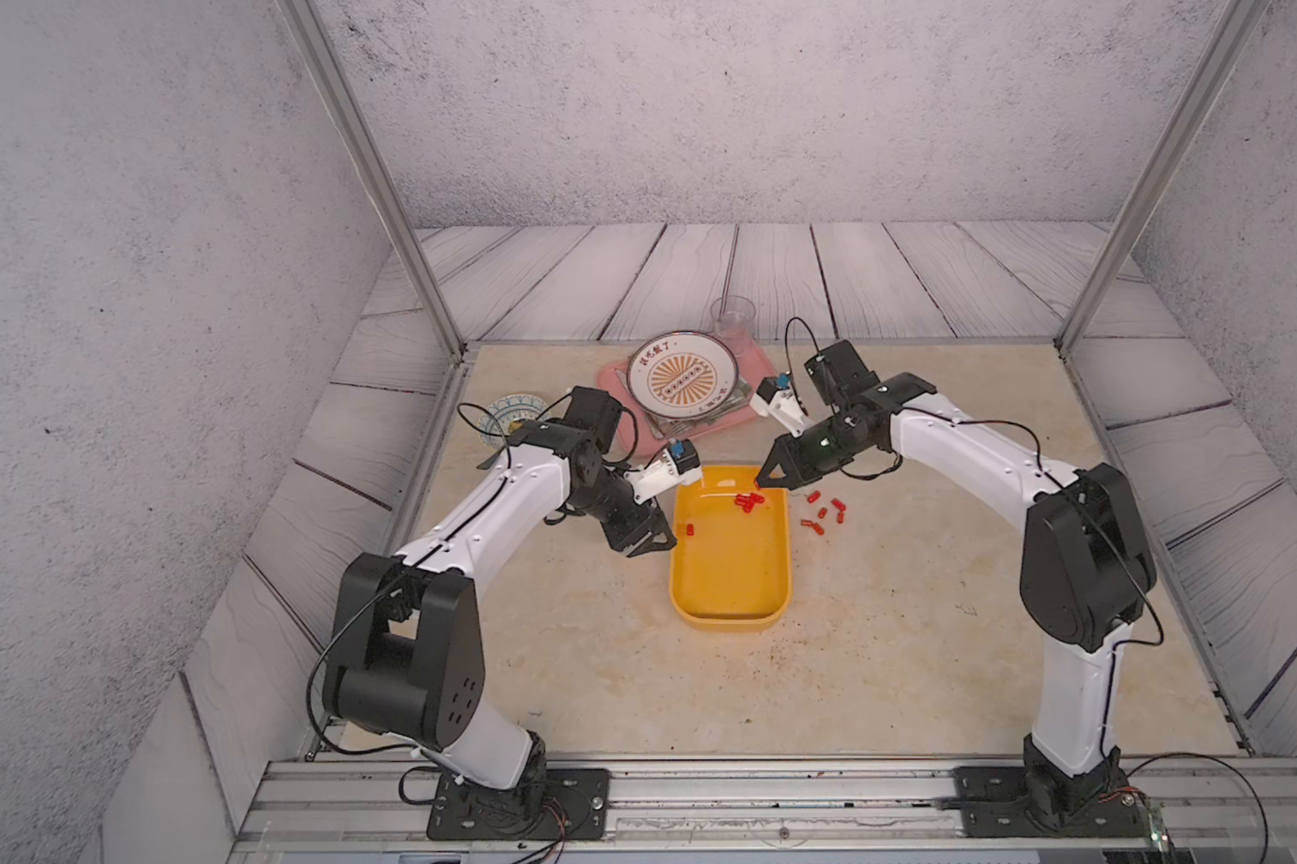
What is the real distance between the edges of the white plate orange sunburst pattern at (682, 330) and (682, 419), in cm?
17.8
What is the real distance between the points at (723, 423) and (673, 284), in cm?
27.4
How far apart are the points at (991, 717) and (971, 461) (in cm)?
42.9
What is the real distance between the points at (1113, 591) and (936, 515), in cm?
49.7
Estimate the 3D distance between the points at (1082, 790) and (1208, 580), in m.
0.460
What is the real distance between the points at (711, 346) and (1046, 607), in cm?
76.3
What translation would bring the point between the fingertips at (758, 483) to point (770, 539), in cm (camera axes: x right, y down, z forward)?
2.2, 9.5, 7.7
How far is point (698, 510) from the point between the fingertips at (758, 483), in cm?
16.0
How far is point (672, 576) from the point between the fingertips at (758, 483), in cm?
17.0
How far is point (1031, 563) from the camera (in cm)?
52.6
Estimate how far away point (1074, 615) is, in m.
0.509
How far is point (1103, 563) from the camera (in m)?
0.533
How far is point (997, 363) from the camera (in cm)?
121.5
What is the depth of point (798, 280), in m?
1.174
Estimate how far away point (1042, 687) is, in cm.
62.1
